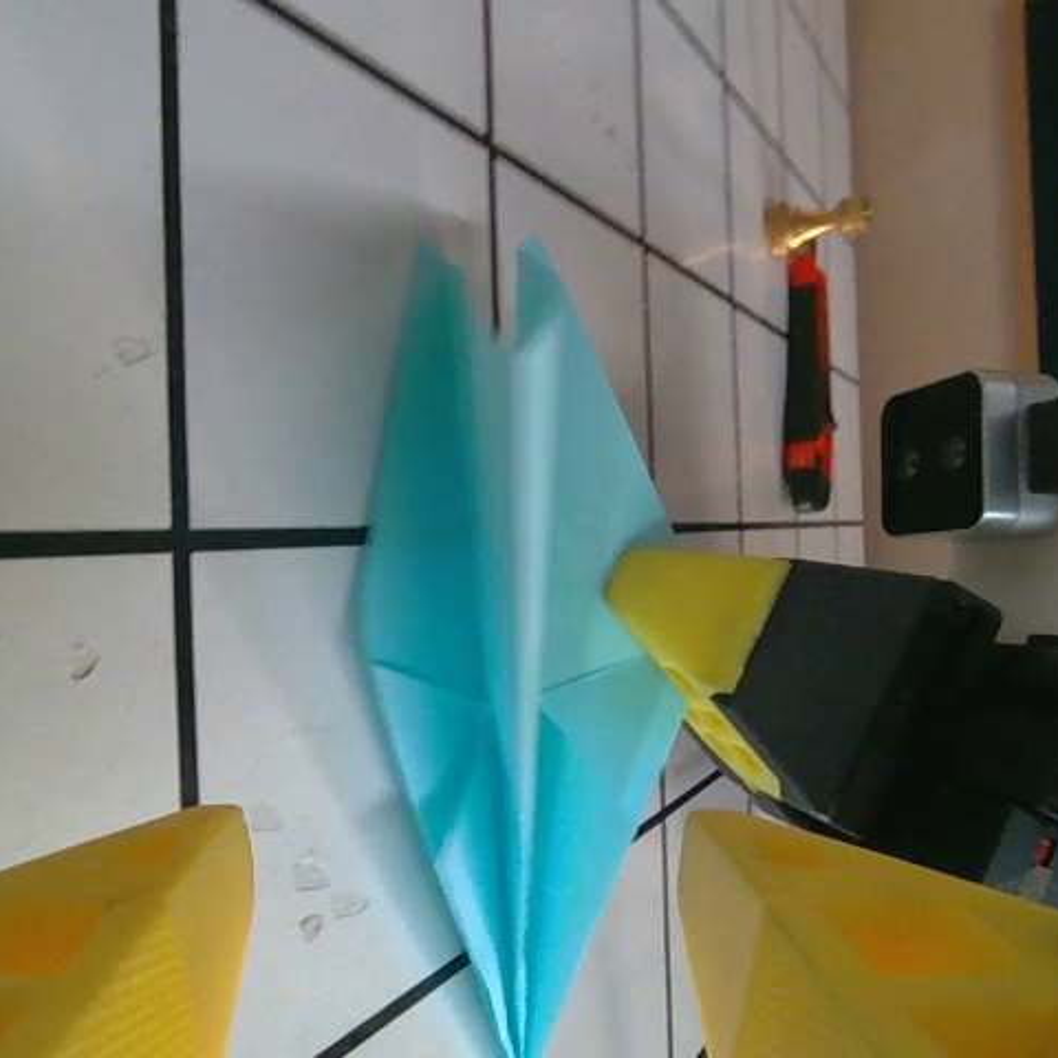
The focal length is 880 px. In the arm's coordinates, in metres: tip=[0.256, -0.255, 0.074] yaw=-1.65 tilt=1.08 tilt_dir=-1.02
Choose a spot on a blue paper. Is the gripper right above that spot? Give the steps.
Blue paper: at (530, 717)
Where the gripper would land: (102, 785)
Offset right in the image ≈ 0.091 m
Offset up in the image ≈ 0.002 m
Image right, in the arm's axes = (cos(yaw), sin(yaw)) = (cos(-1.65), sin(-1.65)) = (-0.079, -0.997)
Image up, in the arm's axes = (-sin(yaw), cos(yaw)) = (0.997, -0.079)
Move = offset right * image right + offset up * image up = 0.091 * (-0.079, -0.997) + 0.002 * (0.997, -0.079) = (-0.005, -0.091) m
New position = tip + move = (0.256, -0.255) + (-0.005, -0.091) = (0.251, -0.346) m
Distance to move = sqrt((-0.005)^2 + (-0.091)^2) = 0.091 m
Lined up (within 0.02 m)? 0.091 >= 0.02, so no
